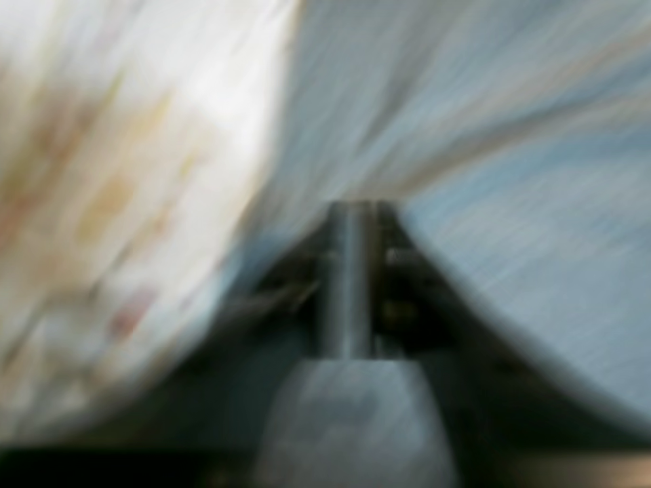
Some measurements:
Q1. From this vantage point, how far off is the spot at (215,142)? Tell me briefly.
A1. Roughly 17.0 centimetres.

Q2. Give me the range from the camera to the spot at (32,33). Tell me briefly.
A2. Estimated at 17.8 centimetres.

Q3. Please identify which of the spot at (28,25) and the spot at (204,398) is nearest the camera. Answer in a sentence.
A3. It's the spot at (204,398).

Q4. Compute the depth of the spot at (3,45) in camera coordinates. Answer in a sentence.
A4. It's about 17.7 centimetres away.

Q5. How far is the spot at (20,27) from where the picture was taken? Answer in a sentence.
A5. The depth is 17.8 centimetres.

